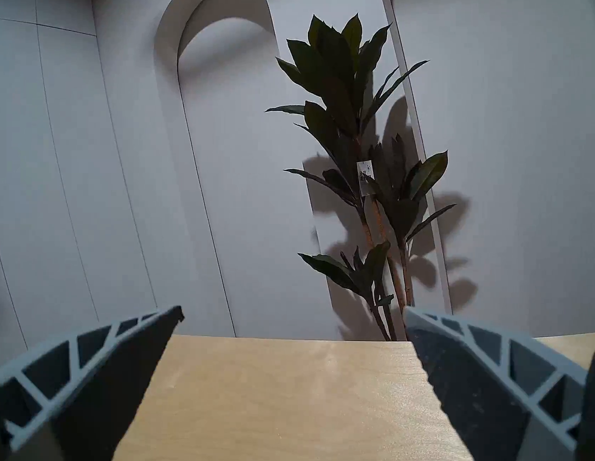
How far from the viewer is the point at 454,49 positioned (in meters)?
1.32

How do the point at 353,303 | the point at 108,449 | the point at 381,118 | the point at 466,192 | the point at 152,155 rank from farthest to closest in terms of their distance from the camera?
the point at 152,155 > the point at 353,303 > the point at 466,192 > the point at 381,118 > the point at 108,449

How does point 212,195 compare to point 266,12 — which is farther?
point 212,195

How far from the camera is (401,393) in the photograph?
361 millimetres

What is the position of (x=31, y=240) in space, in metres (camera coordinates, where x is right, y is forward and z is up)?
(-1.306, 1.545, -0.055)

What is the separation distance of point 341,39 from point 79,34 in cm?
177.6

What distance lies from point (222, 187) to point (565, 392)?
79.78 inches

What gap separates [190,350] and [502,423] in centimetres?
60.6

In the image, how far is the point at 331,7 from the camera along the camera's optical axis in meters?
1.33

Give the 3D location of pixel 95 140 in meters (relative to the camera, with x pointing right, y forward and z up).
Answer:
(-1.196, 1.917, 0.527)

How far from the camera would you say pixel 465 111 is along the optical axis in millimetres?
1353

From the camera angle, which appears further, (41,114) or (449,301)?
(41,114)

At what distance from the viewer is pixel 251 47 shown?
5.709 ft

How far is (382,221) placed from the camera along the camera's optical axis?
1354mm

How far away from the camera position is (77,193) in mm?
1788

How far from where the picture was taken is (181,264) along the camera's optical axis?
204.1cm

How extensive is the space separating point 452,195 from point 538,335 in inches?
28.12

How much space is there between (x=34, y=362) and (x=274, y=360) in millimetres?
461

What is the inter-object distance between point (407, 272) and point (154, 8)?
1.92 m

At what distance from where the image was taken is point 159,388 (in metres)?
0.49

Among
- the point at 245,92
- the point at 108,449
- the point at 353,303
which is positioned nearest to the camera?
the point at 108,449

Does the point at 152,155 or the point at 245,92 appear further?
the point at 152,155

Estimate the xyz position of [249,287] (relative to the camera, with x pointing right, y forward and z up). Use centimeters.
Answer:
(-28.9, 205.9, -34.1)
